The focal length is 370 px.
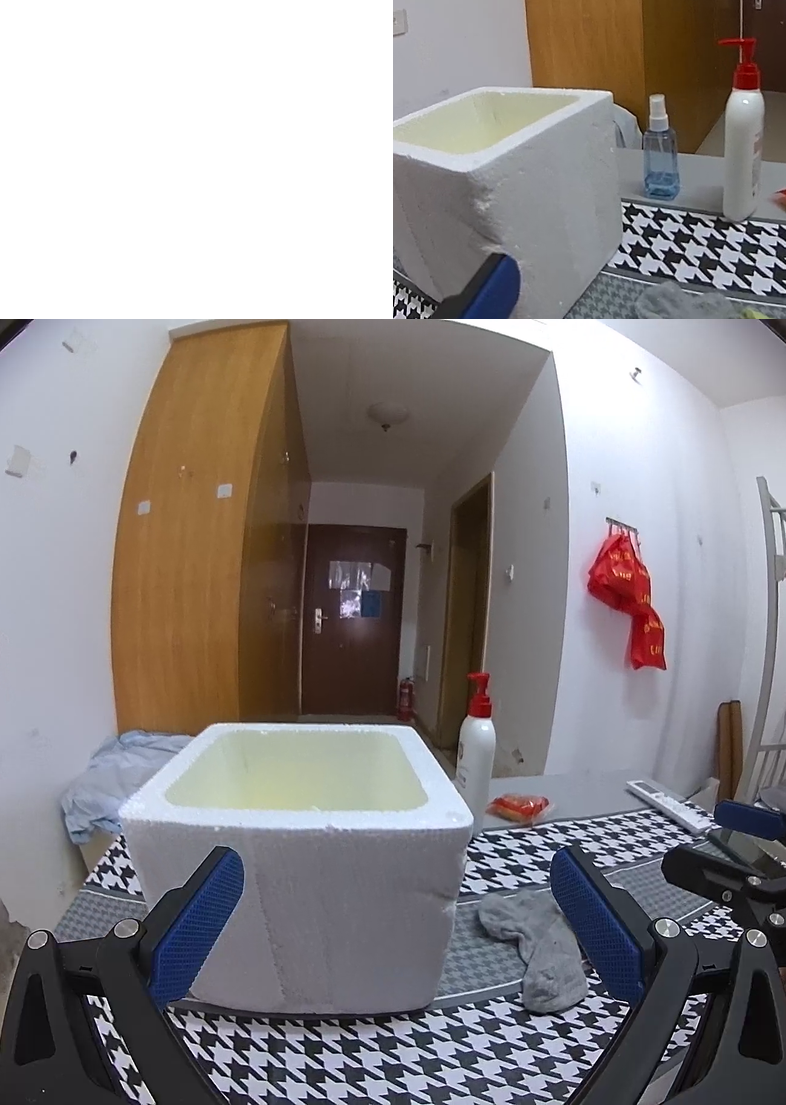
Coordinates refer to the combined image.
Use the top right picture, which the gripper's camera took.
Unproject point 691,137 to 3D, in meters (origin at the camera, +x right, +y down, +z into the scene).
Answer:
(0.617, -0.135, 2.198)

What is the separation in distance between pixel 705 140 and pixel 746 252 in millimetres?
2290

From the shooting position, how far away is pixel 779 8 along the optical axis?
10.232 ft

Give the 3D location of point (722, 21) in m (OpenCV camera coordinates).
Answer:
(1.014, -1.095, 2.655)

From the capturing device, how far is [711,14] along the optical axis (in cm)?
233.0

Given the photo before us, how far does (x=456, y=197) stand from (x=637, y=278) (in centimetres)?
19.0

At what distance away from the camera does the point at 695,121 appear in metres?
2.255

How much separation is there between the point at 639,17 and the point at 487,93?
3.754 feet

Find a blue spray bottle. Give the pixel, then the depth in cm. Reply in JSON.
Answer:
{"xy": [660, 155], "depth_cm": 44.1}

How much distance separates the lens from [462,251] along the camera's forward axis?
24.5 centimetres

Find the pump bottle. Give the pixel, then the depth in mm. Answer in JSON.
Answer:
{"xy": [743, 150], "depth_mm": 354}

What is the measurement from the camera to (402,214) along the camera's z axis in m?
0.275

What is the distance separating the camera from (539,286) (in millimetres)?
262

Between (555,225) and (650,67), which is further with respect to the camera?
(650,67)

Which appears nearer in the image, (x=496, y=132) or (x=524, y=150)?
(x=524, y=150)

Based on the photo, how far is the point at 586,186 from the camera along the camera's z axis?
310mm

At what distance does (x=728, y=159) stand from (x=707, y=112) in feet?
7.358

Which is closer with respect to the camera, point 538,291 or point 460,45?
point 538,291

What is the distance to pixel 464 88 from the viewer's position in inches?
55.66
